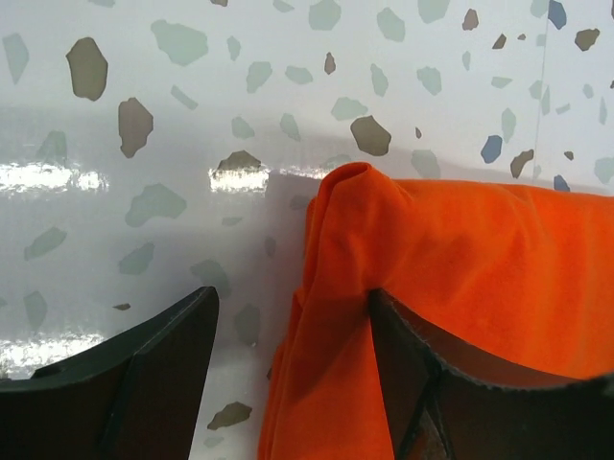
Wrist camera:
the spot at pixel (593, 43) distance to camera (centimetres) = 20.8
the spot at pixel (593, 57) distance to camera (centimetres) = 20.9
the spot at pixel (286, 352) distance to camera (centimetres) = 15.6
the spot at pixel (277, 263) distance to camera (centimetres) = 16.1
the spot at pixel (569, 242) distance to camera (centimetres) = 18.8
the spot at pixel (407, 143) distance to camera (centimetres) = 17.5
